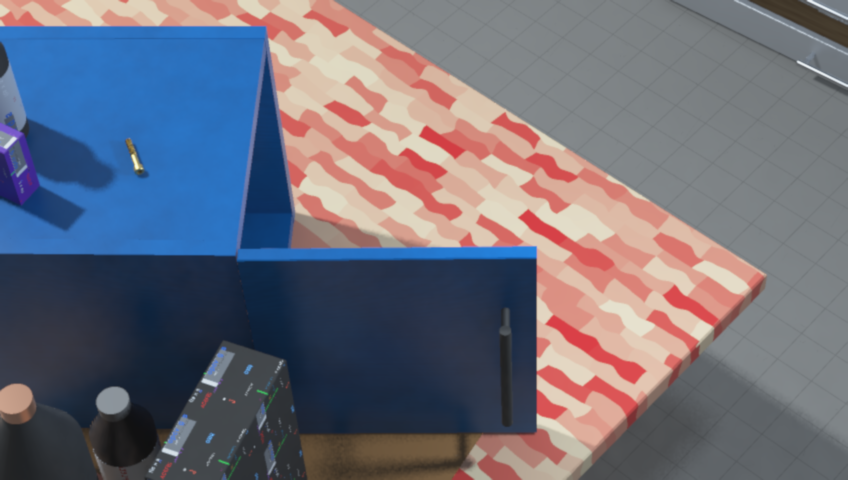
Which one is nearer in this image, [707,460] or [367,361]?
[367,361]

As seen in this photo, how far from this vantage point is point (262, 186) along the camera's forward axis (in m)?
2.048

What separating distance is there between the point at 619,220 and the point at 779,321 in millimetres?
763

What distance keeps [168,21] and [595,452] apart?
783mm

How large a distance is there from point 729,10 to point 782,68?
0.418ft

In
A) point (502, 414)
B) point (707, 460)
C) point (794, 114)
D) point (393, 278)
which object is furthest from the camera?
point (794, 114)

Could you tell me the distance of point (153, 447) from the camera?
1.803 metres

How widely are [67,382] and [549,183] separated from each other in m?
0.583

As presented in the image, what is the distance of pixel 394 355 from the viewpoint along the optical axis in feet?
5.938

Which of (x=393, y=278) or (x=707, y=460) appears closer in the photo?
(x=393, y=278)

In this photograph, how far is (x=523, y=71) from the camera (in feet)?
10.157

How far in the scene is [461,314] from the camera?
1.755 m

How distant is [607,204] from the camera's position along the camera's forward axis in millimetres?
2094

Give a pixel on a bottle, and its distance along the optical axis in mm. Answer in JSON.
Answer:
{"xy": [123, 437], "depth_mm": 1774}

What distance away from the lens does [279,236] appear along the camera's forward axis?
2063 millimetres

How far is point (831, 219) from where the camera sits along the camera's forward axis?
287.7 centimetres

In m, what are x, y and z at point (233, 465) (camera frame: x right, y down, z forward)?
(-0.167, 0.198, 1.671)

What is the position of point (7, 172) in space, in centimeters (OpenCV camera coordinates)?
(-37.5, -6.1, 171.6)
